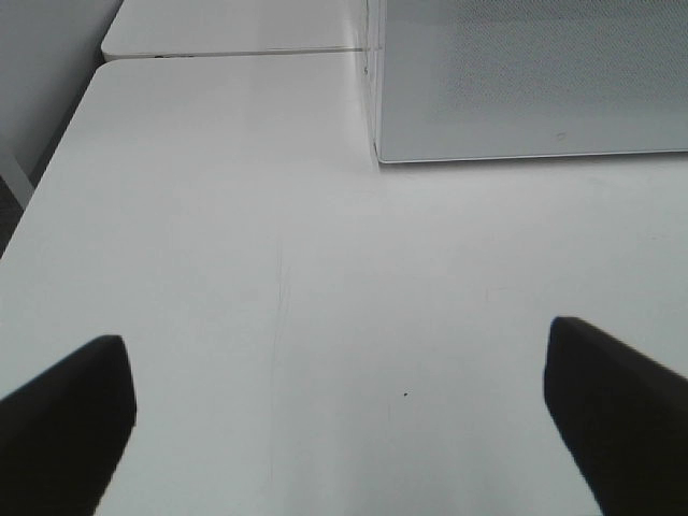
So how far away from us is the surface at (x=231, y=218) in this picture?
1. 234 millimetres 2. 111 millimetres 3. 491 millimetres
3.
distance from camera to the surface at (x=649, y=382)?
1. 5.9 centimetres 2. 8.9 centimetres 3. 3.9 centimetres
2.
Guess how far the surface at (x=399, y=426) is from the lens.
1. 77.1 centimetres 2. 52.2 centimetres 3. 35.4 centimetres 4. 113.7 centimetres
3.
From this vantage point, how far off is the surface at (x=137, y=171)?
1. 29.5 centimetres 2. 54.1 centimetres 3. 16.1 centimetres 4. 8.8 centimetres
2.
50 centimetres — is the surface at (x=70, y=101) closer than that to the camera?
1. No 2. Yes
1.
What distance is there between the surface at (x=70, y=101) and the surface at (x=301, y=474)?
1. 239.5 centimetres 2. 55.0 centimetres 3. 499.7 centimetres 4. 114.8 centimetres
2.
